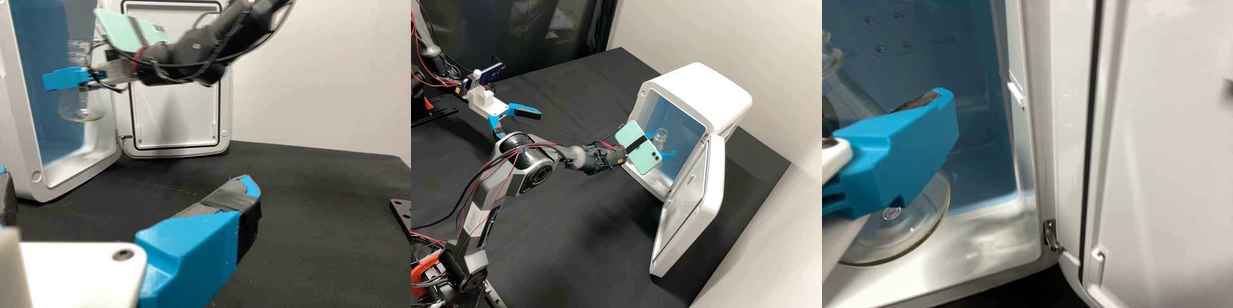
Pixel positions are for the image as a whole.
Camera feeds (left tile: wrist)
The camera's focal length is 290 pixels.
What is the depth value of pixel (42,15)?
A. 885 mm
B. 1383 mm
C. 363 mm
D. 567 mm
D
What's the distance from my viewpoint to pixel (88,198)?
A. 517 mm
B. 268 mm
A
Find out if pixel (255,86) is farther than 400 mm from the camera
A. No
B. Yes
B
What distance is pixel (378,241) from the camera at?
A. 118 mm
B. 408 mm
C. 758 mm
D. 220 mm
B
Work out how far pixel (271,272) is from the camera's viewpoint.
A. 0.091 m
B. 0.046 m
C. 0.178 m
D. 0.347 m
D
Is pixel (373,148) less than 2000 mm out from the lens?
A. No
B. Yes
B
